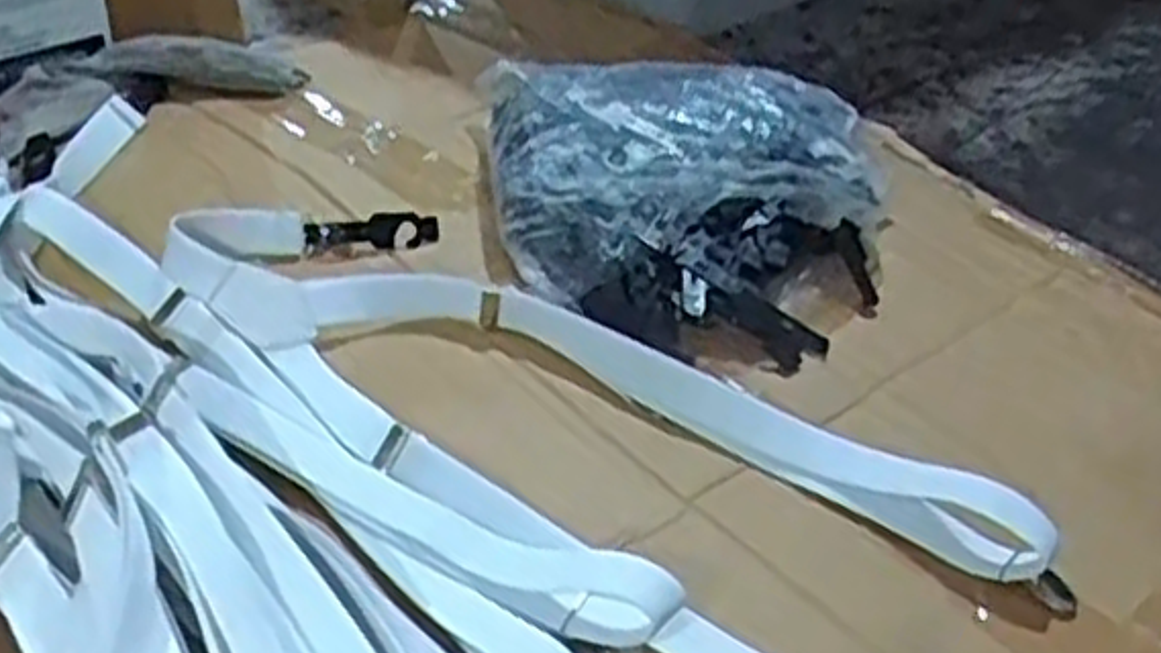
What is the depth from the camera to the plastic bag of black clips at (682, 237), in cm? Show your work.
Opposite edges: (495, 217), (884, 217)
True span across the line of sight: about 23.3 cm
Span in the image = 884 - 495 = 389 px
Focal length: about 1270 px
Distance = focal length * true span / span in the image = 1270 * 23.3 / 389 = 76.1 cm
